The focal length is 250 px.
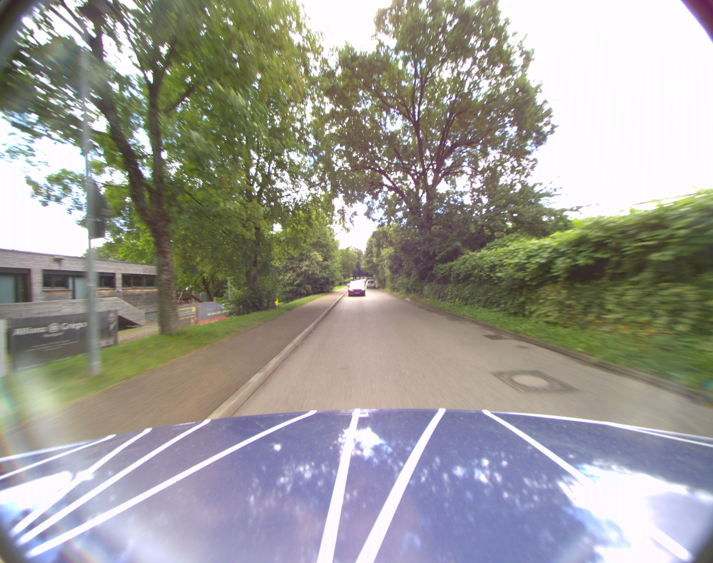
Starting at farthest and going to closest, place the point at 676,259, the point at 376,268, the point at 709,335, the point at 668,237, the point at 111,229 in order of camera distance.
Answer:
1. the point at 376,268
2. the point at 111,229
3. the point at 668,237
4. the point at 676,259
5. the point at 709,335

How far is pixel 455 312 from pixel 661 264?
6662mm

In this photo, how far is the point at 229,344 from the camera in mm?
6580

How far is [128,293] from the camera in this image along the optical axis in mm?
17854

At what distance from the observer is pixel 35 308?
37.6 ft

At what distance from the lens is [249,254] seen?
1182cm

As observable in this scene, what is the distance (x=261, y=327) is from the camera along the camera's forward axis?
8.99m

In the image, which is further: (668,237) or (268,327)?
(268,327)

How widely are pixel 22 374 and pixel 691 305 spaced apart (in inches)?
657

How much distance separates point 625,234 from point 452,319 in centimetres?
632

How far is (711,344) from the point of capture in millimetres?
3393

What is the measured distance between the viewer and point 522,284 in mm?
7114

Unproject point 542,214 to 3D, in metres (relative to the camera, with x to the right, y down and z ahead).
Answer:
(8.56, -3.25, 11.63)

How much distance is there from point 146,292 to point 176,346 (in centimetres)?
1830

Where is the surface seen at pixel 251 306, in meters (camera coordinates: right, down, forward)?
(-5.63, 1.20, 13.23)

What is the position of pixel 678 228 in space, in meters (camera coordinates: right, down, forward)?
(4.92, -0.86, 3.85)

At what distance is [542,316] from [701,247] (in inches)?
126

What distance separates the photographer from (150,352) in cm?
527

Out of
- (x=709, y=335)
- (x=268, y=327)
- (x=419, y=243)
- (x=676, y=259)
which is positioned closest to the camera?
(x=709, y=335)

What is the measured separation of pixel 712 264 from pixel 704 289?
357mm

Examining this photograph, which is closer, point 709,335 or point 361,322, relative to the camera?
point 709,335

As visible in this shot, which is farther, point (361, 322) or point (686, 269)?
point (361, 322)

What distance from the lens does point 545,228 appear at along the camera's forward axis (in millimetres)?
11339
